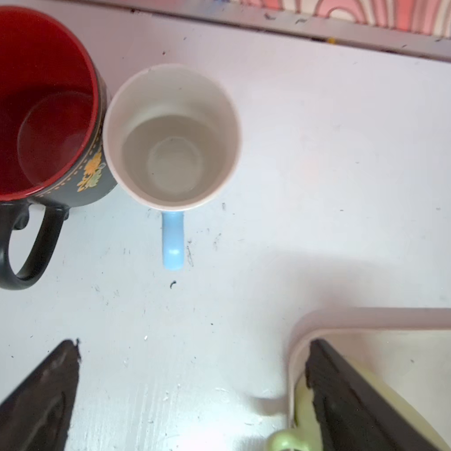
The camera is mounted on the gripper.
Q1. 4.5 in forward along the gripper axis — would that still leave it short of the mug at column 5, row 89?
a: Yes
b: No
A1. a

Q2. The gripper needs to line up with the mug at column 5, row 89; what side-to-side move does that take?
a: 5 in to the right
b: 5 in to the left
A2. b

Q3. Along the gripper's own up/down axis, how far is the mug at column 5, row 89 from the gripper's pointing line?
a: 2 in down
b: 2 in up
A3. b

